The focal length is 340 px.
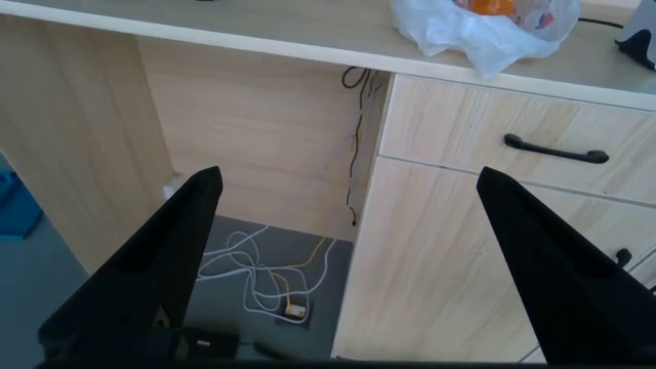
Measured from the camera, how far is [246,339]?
115.6 centimetres

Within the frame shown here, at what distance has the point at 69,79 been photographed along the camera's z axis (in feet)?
2.736

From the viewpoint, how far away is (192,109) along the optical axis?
1.142 metres

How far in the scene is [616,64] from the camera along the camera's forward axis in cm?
47.7

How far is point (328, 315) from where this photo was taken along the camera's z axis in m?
1.211

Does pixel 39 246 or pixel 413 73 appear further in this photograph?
pixel 39 246

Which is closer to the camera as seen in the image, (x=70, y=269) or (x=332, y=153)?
(x=332, y=153)

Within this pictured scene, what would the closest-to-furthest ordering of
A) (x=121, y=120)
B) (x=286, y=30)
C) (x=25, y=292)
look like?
(x=286, y=30) → (x=121, y=120) → (x=25, y=292)

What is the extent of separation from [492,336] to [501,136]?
1.868 ft

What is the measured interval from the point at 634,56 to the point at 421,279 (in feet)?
1.657

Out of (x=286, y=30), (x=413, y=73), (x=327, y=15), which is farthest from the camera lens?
(x=327, y=15)

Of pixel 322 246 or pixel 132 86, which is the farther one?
pixel 322 246

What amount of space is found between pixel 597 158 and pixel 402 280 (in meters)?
0.418

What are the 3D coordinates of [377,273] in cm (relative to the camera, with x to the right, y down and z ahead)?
(10.5, 17.9, 73.4)

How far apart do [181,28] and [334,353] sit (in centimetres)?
94.0

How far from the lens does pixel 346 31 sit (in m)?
0.491

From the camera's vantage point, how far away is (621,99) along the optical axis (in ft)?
1.344

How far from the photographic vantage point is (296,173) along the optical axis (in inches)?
48.88

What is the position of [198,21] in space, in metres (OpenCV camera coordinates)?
(-0.184, -0.239, 0.482)

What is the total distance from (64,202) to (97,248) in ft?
0.744

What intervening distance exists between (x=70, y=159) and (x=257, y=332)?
2.524 feet

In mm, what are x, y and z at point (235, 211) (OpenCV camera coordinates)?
(-397, 93, 1459)

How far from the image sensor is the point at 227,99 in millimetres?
1092
